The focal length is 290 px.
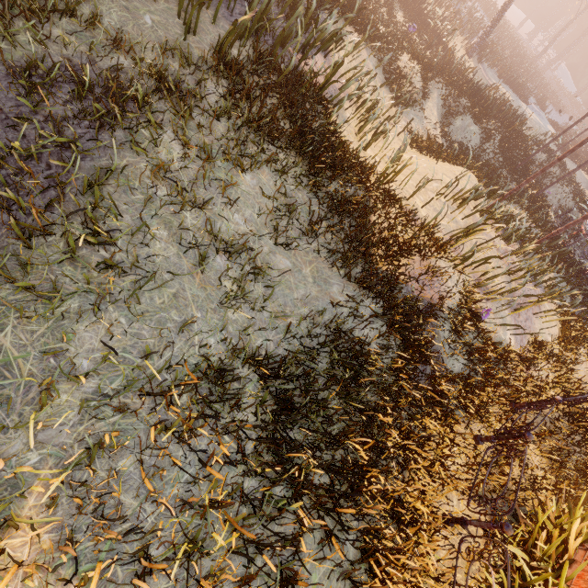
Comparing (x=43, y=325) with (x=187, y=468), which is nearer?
(x=43, y=325)

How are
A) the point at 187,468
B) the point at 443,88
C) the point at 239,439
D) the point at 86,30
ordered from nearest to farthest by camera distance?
the point at 187,468 < the point at 239,439 < the point at 86,30 < the point at 443,88

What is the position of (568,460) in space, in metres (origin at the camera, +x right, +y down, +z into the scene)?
(6.92, 4.21, 7.42)

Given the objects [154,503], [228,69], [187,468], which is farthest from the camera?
[228,69]

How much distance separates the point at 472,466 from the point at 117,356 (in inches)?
282

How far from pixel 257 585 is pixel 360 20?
56.0 ft

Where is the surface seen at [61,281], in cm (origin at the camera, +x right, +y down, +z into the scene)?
(-227, -12, 287)

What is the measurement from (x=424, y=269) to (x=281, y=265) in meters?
3.83

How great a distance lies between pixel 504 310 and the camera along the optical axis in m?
8.44

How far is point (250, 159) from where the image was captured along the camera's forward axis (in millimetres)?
4992

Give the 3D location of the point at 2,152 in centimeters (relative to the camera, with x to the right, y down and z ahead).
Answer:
(-306, -148, 308)

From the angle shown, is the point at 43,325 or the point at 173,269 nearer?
the point at 43,325

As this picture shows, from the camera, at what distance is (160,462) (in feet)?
9.07

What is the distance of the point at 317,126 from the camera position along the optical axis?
711 centimetres

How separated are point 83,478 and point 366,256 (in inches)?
219

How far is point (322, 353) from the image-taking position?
4.86 meters

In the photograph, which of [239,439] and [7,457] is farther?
[239,439]

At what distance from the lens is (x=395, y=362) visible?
5.76m

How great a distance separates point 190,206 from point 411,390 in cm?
536

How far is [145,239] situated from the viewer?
11.7 feet

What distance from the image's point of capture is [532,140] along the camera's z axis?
22.5 metres

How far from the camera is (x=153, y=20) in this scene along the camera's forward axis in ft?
16.9

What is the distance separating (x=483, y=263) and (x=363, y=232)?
440 cm
